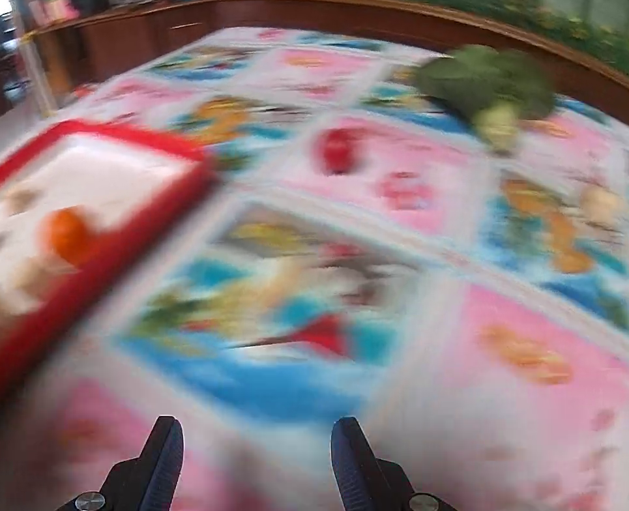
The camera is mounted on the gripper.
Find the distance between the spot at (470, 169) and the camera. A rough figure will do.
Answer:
0.29 meters
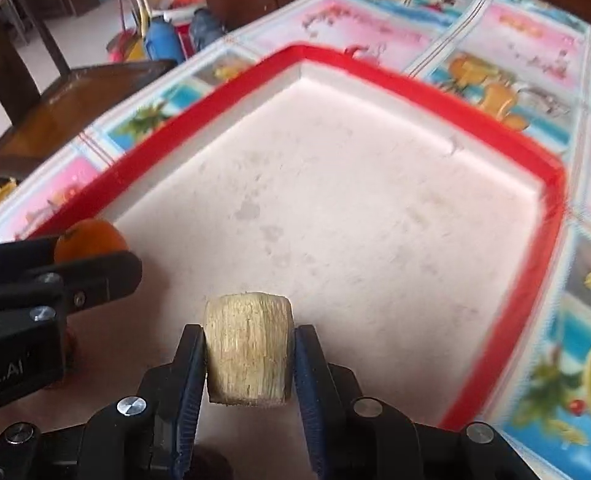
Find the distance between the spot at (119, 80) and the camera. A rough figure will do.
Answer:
0.77 meters
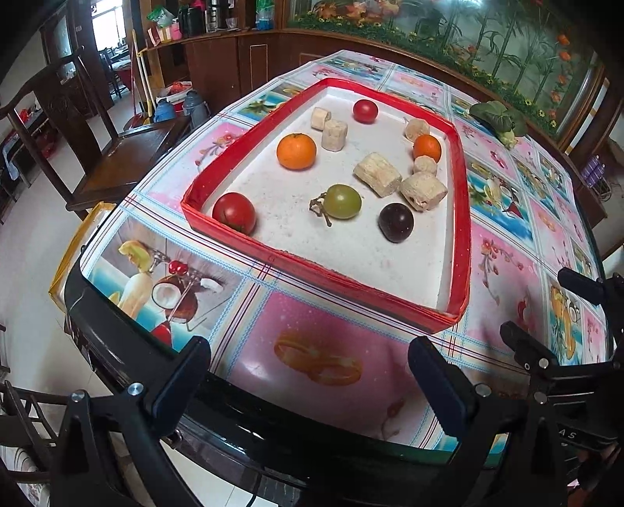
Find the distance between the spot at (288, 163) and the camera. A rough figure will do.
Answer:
0.19 meters
